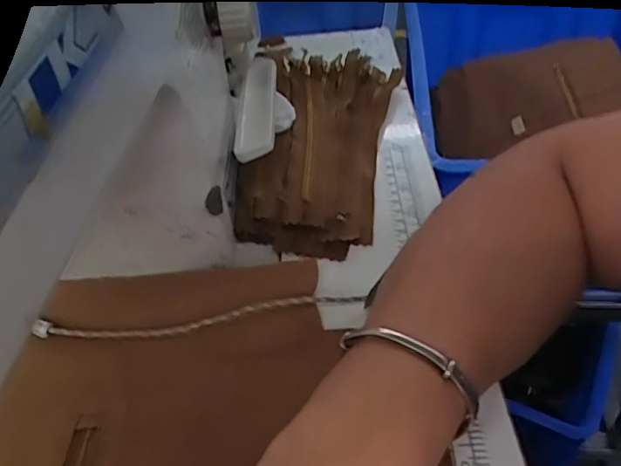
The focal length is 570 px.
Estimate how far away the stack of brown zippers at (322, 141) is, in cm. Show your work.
Edge pixels: (350, 50), (311, 257)
True size ≈ 16.5 cm
Size in pixels = √((350 - 311)² + (257 - 50)²) = 211 px
Distance from the camera = focal length · true size / size in pixels = 570 · 16.5 / 211 = 44.6 cm
